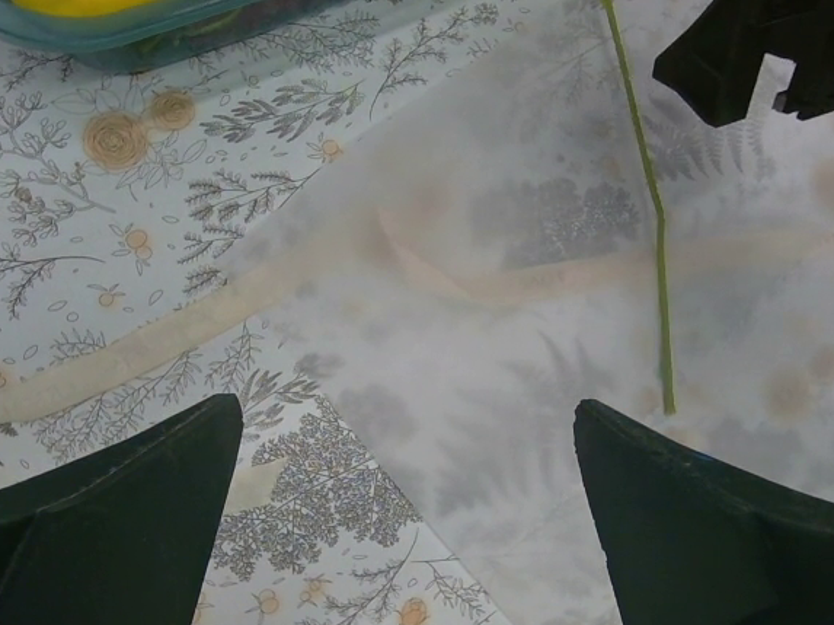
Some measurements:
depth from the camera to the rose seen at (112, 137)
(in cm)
36.3 cm
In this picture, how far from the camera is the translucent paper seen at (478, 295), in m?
0.395 m
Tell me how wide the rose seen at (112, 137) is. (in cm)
3.9 cm
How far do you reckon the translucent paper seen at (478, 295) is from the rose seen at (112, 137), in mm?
259 mm
